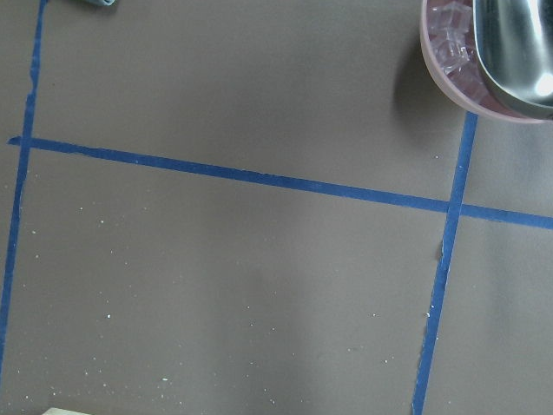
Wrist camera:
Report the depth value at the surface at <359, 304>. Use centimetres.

Approx. 35.6 centimetres.

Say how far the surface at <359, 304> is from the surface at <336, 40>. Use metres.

Approx. 0.233 metres.

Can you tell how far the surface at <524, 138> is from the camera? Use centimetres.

Approx. 33.6 centimetres.

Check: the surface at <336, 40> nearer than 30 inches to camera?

Yep.

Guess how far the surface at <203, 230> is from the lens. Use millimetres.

Approx. 369 millimetres.

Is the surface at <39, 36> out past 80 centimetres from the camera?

Nope.

